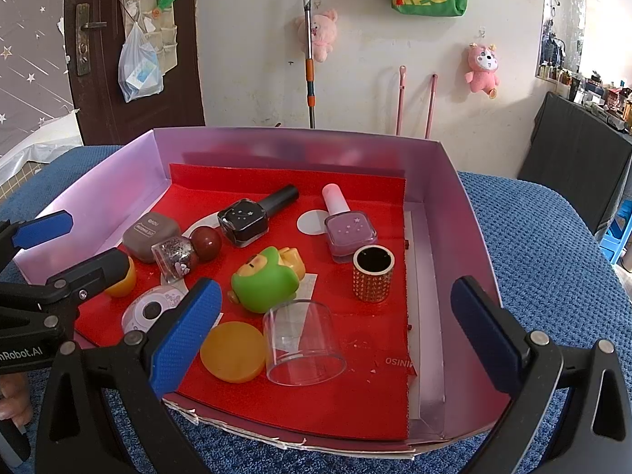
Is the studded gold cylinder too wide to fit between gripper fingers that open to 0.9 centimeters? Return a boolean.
True
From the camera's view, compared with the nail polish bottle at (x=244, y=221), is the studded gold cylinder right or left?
Right
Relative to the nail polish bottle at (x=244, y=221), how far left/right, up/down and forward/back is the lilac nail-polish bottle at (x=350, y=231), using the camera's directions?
Right 8.3 centimeters, down 0.6 centimeters, back 1.0 centimeters
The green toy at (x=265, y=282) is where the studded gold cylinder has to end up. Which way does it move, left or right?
Left
